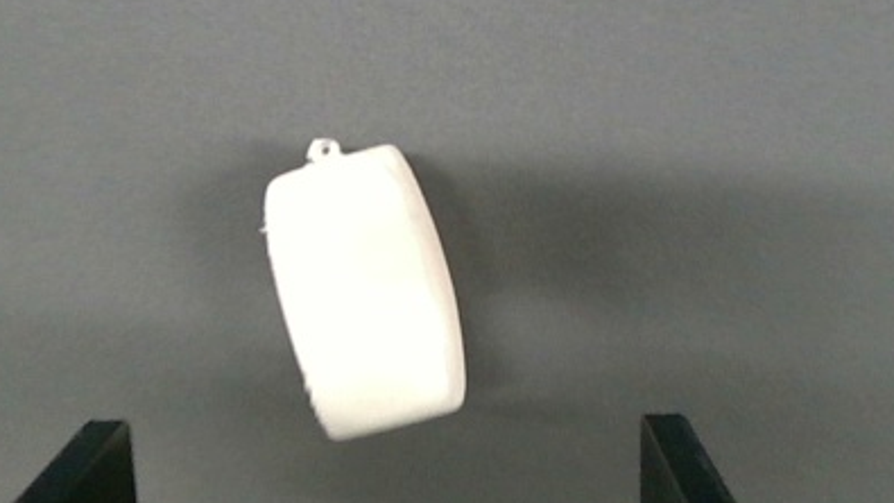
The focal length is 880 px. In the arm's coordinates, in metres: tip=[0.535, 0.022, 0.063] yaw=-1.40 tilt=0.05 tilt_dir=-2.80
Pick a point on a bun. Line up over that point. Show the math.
Bun: at (370, 293)
Where the gripper would land: (397, 416)
Error right in the picture: about -0.005 m
Error up in the picture: about 0.027 m
Picture right, in the arm's axes = (cos(yaw), sin(yaw)) = (cos(-1.40), sin(-1.40)) = (0.170, -0.985)
Picture up, in the arm's axes = (-sin(yaw), cos(yaw)) = (0.985, 0.170)
Move = error right * picture right + error up * picture up = -0.005 * (0.170, -0.985) + 0.027 * (0.985, 0.170) = (0.026, 0.010) m
New position = tip + move = (0.535, 0.022) + (0.026, 0.010) = (0.561, 0.032) m
Length of the move = sqrt(0.026^2 + 0.010^2) = 0.028 m
Lined up before moving (within 0.02 m)? 0.028 >= 0.02, so no
